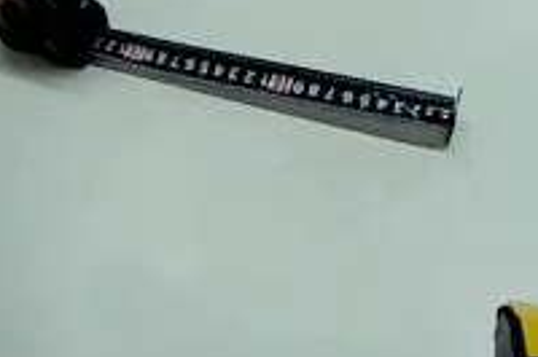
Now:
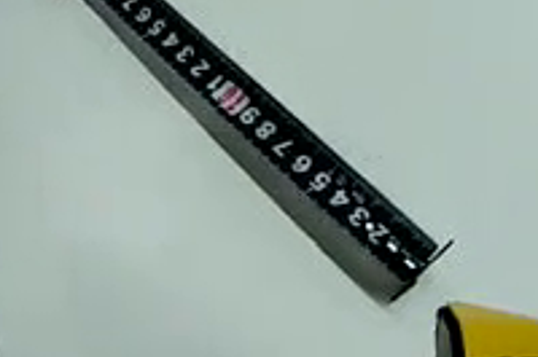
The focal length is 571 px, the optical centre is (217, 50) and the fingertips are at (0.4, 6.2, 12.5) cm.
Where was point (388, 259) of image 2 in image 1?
[431, 119]
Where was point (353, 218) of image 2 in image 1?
[396, 109]
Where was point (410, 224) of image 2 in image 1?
[430, 94]
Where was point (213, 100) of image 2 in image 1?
[271, 90]
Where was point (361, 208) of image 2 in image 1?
[397, 101]
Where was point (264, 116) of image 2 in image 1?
[308, 82]
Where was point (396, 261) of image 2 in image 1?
[436, 118]
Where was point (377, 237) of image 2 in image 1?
[417, 112]
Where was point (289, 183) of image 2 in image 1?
[348, 111]
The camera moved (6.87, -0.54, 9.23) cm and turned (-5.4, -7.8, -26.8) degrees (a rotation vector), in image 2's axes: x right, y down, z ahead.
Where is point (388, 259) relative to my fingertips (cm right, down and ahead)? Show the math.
Same point in image 1: (431, 119)
Lens distortion: significant, but it mostly cancels in the depth
Corrected for the turn = (431, 119) rotated by (5.4, 7.8, 26.8) degrees = (473, 180)
Disparity in x = 473 - 388 = 85 px
Pixels from centre = 473 - 217 = 256 px
Depth = (focal length * move right - pixels from centre * move ahead) / disparity = (571 * 6.87 - 256 * 9.23) / 85 = (3922.77 - 2362.88) / 85 = 1559.89 / 85 = 18.4 cm
Right of the camera ≈ 6.0 cm
Down from the camera ≈ 7.3 cm
From the fingertips = (right, down, depth) - fingertips = (6.0, 7.3, 18.4) - (0.4, 6.2, 12.5) = (5.6, 1.1, 5.9) cm
Would the fingertips close on that exact spot? no
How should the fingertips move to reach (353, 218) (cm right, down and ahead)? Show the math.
Same point in image 1: (396, 109)
Lens distortion: significant, but it mostly cancels in the depth
Corrected for the turn = (396, 109) rotated by (5.4, 7.8, 26.8) degrees = (444, 154)
Disparity in x = 444 - 353 = 91 px
Pixels from centre = 444 - 217 = 227 px
Depth = (focal length * move right - pixels from centre * move ahead) / disparity = (571 * 6.87 - 227 * 9.23) / 91 = (3922.77 - 2095.21) / 91 = 1827.56 / 91 = 20.1 cm
Right of the camera ≈ 5.0 cm
Down from the camera ≈ 6.2 cm
From the fingertips = (right, down, depth) - fingertips = (5.0, 6.2, 20.1) - (0.4, 6.2, 12.5) = (4.6, 0.0, 7.6) cm
Would the fingertips close on that exact spot? no
